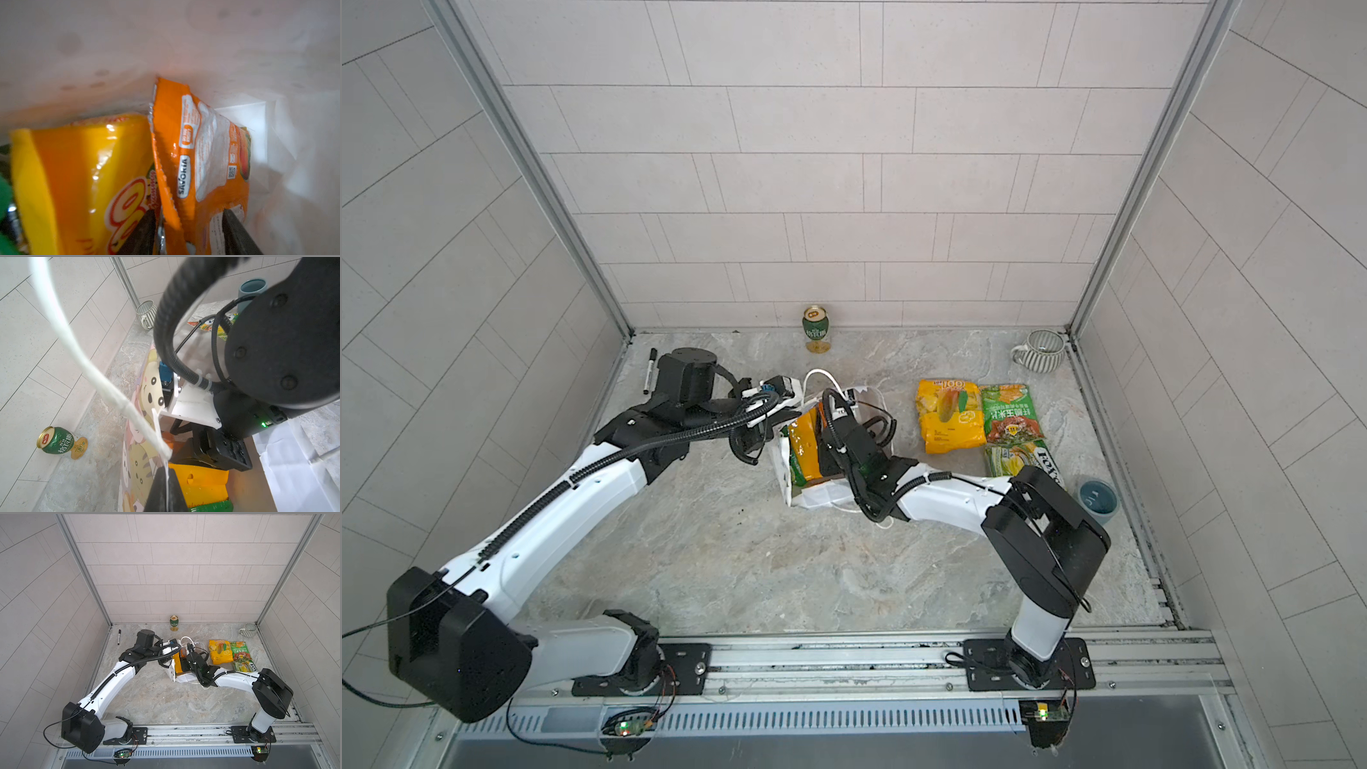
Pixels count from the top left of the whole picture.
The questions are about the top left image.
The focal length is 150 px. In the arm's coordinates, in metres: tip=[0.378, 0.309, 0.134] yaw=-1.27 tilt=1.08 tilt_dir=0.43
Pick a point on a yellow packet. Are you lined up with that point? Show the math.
Yellow packet: pixel (77, 174)
Spot straight below the gripper: (186, 218)
Offset right in the image: about -0.038 m
Offset up in the image: about 0.012 m
Image right, in the arm's axes = (cos(yaw), sin(yaw)) = (cos(-1.27), sin(-1.27)) = (0.296, -0.955)
Image up, in the arm's axes = (-sin(yaw), cos(yaw)) = (0.955, 0.296)
Move = offset right * image right + offset up * image up = -0.038 * (0.296, -0.955) + 0.012 * (0.955, 0.296) = (0.000, 0.040) m
New position = tip + move = (0.378, 0.309) + (0.000, 0.040) = (0.378, 0.349) m
Distance to move = sqrt(0.000^2 + 0.040^2) = 0.040 m
Lined up (within 0.02 m)? 0.040 >= 0.02, so no
